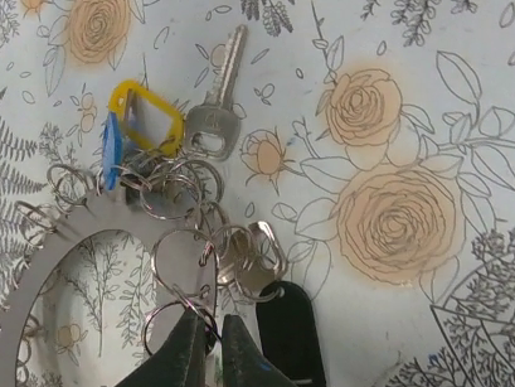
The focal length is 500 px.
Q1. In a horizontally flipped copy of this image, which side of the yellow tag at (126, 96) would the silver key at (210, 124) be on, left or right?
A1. left

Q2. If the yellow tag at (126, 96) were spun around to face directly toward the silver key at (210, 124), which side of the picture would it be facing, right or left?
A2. right

